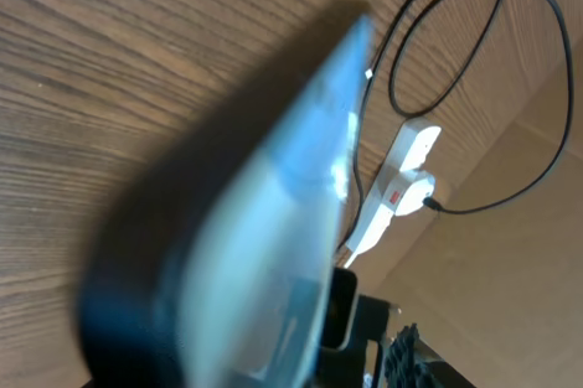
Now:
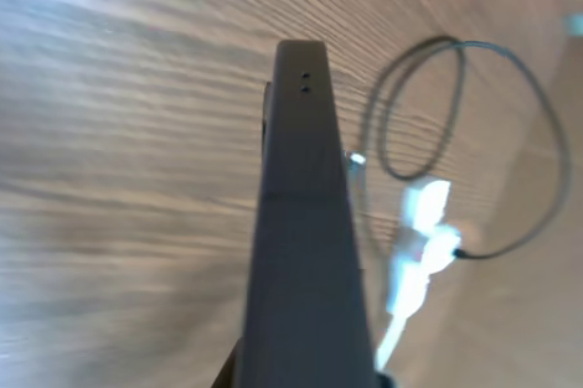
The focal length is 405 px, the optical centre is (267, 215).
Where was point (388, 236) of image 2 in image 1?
[372, 172]
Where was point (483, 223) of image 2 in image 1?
[454, 186]
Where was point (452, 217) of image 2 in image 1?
[430, 168]
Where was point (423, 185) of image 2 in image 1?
[418, 126]
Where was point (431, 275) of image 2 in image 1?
[394, 218]
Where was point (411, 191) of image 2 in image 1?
[405, 130]
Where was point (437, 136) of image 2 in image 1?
[446, 78]
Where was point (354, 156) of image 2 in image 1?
[367, 72]
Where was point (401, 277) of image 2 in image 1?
[371, 215]
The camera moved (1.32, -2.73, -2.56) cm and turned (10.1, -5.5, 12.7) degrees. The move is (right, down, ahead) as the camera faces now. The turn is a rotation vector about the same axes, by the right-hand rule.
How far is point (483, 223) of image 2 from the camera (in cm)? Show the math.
In image 1: (454, 186)
Lens distortion: small
Corrected for the turn = (454, 186) rotated by (-10.1, 5.5, -12.7) degrees = (498, 211)
Disparity in x = 498 - 483 = 15 px
Pixels from centre = 498 - 267 = 231 px
Depth = (focal length * move right - pixels from centre * move ahead) / disparity = (405 * 1.32 - 231 * (-2.56)) / 15 = (534.6 - (-591.36)) / 15 = 1125.96 / 15 = 75.1 cm
